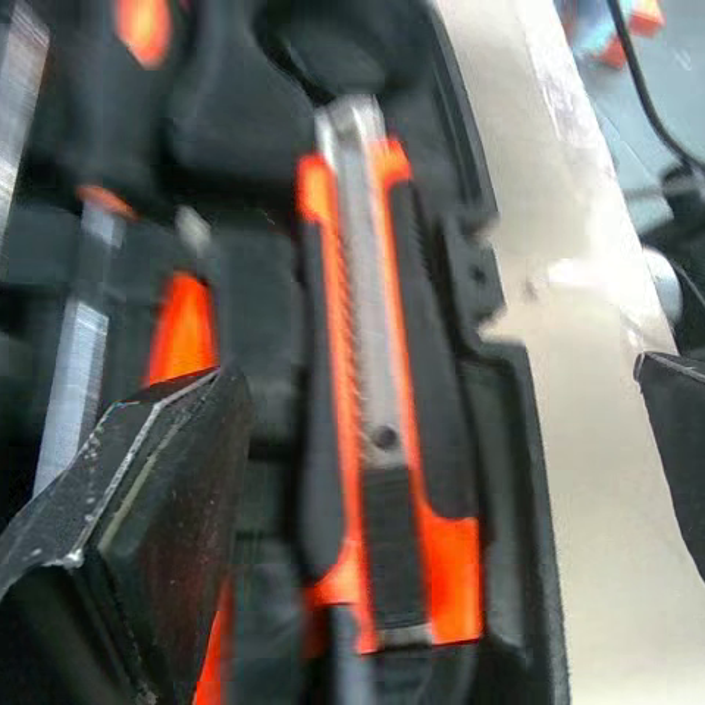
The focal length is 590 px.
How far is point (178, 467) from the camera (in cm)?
6.6
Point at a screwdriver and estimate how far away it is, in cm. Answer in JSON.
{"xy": [389, 529], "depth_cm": 11.9}
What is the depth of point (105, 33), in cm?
15.1
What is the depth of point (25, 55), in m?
0.144
